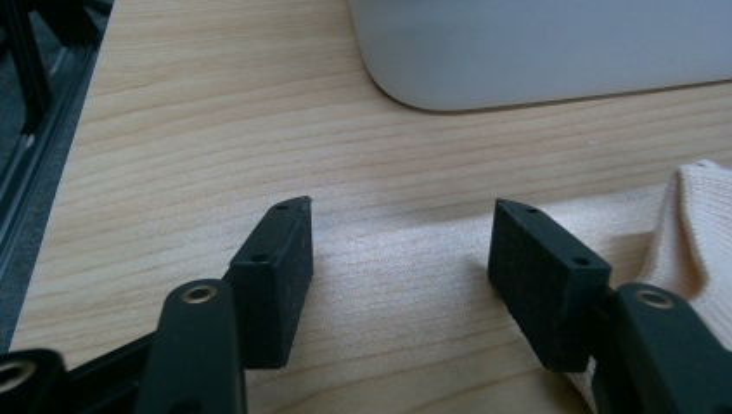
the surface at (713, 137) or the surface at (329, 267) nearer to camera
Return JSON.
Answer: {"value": "surface at (329, 267)"}
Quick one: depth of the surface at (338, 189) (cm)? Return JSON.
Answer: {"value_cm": 12.4}
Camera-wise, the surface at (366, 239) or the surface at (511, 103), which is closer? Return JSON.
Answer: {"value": "surface at (366, 239)"}
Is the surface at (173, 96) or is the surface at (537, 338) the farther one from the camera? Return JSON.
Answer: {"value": "surface at (173, 96)"}
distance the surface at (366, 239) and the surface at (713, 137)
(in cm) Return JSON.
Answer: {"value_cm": 13.3}
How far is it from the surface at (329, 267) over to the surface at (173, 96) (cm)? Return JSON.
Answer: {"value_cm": 9.4}
